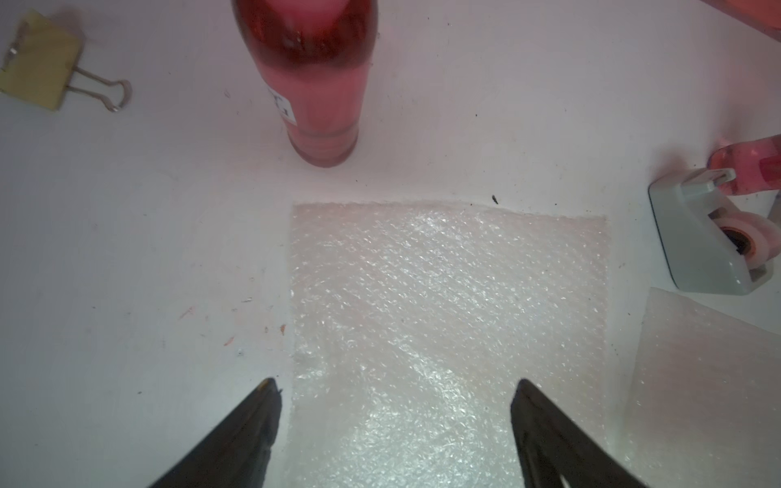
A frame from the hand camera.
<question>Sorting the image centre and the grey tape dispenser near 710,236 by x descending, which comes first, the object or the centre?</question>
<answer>The object.</answer>
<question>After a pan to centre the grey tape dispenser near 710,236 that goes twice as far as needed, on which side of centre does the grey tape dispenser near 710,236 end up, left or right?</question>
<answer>Left.</answer>
